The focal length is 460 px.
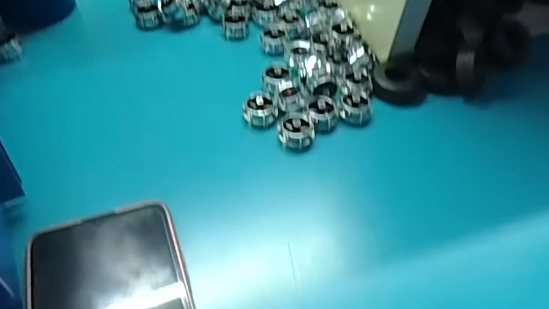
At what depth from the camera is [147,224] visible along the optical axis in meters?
0.266

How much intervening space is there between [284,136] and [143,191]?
0.480 feet

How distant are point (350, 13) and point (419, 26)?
79 mm

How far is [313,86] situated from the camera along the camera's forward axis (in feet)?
1.147

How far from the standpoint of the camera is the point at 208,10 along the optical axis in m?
0.433

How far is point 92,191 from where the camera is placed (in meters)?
0.376

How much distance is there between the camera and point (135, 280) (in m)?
0.242

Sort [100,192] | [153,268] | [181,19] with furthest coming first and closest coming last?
1. [181,19]
2. [100,192]
3. [153,268]

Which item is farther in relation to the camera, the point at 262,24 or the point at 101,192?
the point at 262,24

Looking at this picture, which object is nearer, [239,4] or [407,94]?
[407,94]

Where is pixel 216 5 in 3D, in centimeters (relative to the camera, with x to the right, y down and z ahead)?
(-5.4, -13.8, 43.0)

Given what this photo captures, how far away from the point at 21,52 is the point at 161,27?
0.395 ft

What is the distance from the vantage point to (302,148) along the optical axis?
1.067 ft

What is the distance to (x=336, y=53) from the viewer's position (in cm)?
37.9

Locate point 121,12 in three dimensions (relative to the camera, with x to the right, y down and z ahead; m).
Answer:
(-0.144, -0.134, 0.438)

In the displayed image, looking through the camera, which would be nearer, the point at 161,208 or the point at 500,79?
the point at 161,208

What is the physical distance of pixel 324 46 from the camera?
394mm

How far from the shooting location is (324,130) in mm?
336

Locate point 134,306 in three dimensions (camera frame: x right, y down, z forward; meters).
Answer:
(-0.070, 0.076, 0.233)

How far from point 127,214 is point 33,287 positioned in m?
0.061

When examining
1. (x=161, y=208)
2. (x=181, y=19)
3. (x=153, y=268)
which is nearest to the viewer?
(x=153, y=268)

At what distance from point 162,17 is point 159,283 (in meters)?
0.269

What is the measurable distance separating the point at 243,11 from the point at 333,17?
8.5cm
